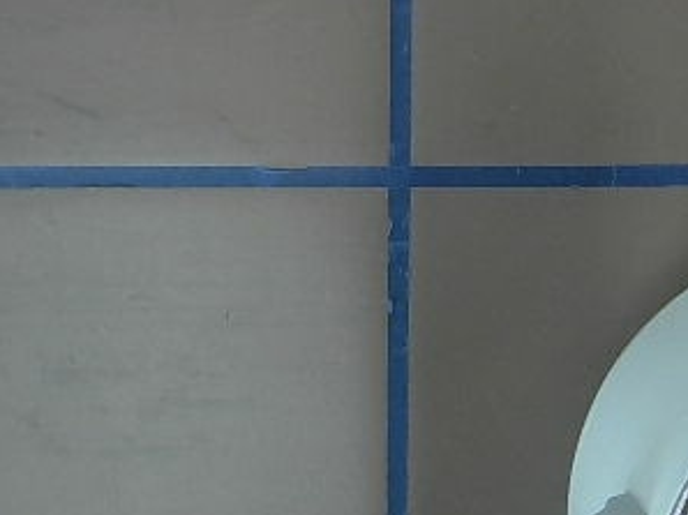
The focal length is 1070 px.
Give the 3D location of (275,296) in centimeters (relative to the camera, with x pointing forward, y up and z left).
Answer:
(49.4, -1.8, 3.1)

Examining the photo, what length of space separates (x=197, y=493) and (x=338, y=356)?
0.093 m

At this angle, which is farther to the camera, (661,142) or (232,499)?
(232,499)

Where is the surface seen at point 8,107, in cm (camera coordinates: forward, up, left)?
(47.9, 6.7, 15.0)

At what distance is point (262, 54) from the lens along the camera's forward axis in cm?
47.4

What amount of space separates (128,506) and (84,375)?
0.218ft

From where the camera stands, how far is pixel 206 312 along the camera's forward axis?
0.495m

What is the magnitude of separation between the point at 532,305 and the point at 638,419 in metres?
0.097

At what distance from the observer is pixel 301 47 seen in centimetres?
47.3

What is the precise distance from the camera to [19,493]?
0.511 m

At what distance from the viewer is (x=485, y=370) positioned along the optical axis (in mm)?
499

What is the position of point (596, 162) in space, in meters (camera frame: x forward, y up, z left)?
(0.482, 0.043, -0.115)

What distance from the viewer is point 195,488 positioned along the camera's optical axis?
0.510m

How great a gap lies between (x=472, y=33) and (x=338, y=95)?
66 millimetres

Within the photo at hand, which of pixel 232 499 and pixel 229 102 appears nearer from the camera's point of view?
pixel 229 102

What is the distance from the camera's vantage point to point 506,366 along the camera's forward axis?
1.637 ft

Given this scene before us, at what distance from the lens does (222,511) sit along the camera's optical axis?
20.16 inches

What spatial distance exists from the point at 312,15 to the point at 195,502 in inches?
9.18

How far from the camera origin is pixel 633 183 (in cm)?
48.3

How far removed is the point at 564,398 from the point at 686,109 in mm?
145
